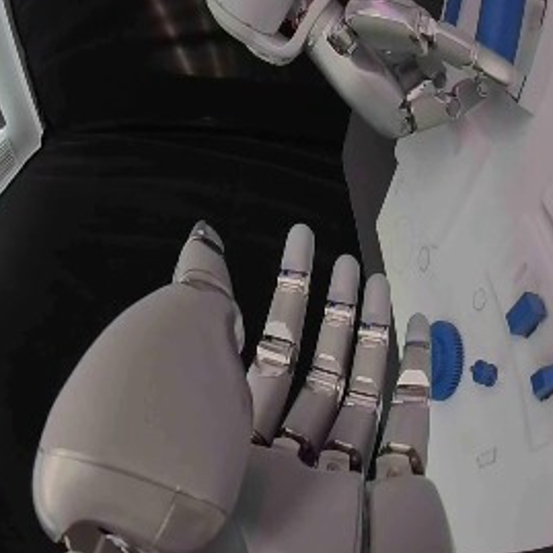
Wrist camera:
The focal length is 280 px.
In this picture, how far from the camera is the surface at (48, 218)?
about 94.8 cm

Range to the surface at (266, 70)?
about 106.8 cm

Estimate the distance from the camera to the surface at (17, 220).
about 92.5 cm

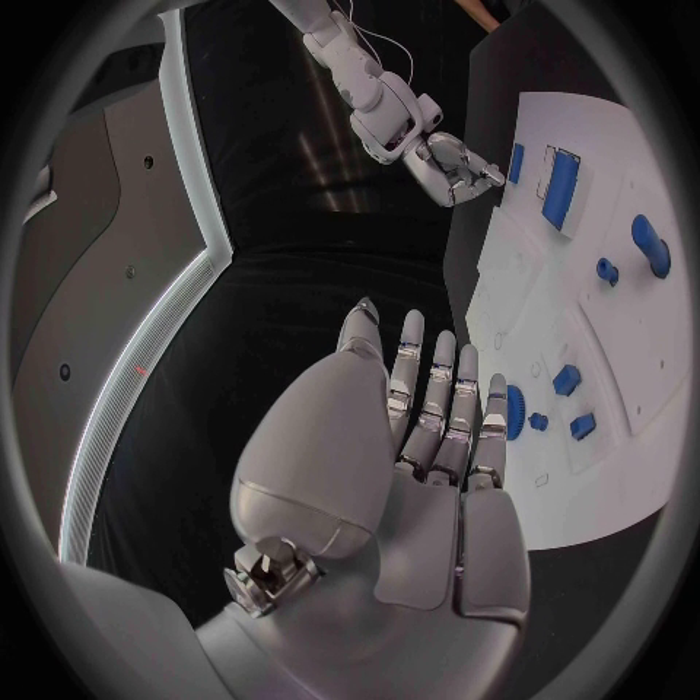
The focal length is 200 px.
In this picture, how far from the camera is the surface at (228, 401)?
about 84.3 cm

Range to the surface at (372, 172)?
about 93.8 cm

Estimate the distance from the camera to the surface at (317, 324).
about 102.9 cm

